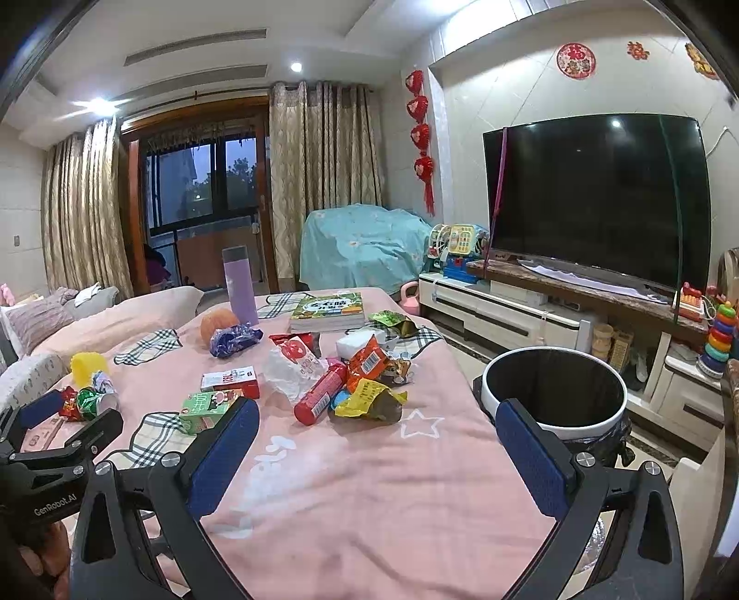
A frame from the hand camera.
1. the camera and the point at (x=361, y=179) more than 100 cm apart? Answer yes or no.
Yes.
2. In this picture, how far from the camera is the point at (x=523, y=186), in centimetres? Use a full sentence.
Measured from the camera, the point at (x=523, y=186) is 117.3 cm away.
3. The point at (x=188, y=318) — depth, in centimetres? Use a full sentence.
Along the camera's viewing axis, the point at (x=188, y=318) is 163.5 cm out.
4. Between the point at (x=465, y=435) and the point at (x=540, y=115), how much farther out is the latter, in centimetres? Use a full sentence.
In this image, the point at (x=540, y=115) is behind the point at (x=465, y=435) by roughly 80.5 cm.
